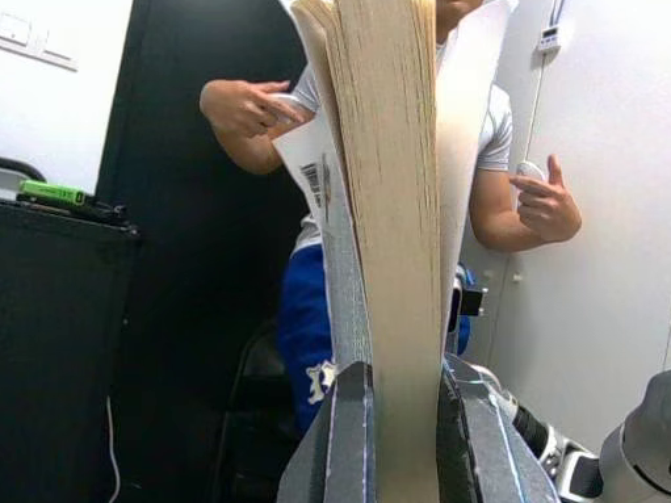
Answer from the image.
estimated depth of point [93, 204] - 40.7 in
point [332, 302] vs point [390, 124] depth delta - 1.8 in
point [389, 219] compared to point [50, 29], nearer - Point [389, 219]
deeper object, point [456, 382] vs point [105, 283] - Point [105, 283]
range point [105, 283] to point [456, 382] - 34.9 in
